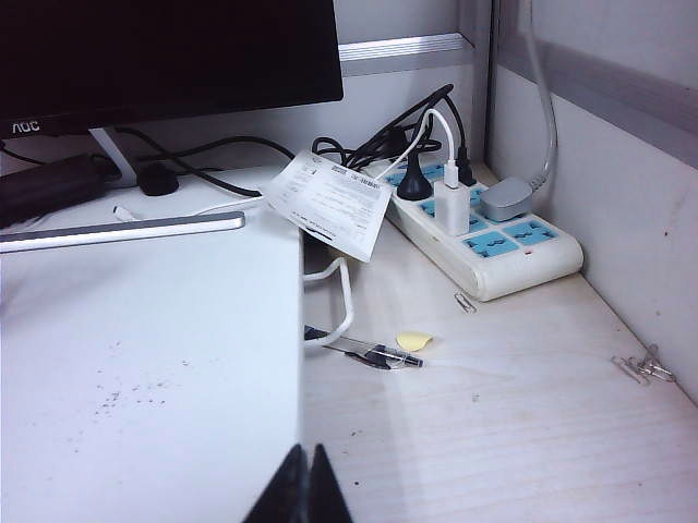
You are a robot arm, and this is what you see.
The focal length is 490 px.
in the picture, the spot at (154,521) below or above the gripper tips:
Below
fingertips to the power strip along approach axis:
34.3 cm
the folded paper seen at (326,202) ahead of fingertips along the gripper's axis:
34.6 cm
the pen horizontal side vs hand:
Right
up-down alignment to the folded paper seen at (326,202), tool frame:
Down by 10.8 cm
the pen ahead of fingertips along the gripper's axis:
21.0 cm
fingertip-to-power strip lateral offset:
Right by 11.6 cm
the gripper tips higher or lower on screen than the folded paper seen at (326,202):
Lower
